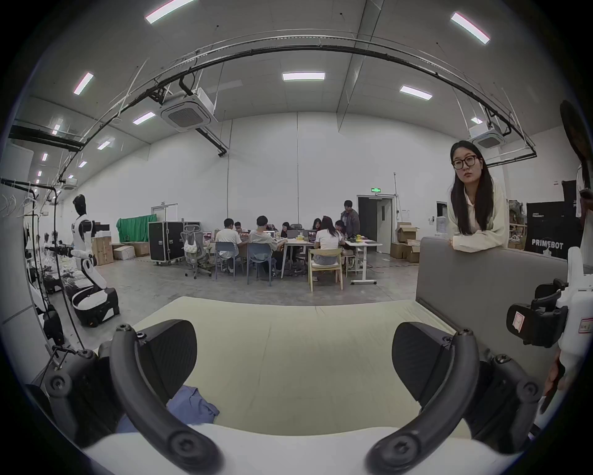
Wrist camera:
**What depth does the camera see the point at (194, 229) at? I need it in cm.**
It's 339.8 cm away.

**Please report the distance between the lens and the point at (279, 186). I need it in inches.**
It's roughly 231.4 in from the lens.

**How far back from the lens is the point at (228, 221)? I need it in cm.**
354.0 cm or so.

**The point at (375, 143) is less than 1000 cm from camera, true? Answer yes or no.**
Yes

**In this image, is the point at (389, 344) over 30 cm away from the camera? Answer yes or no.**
Yes

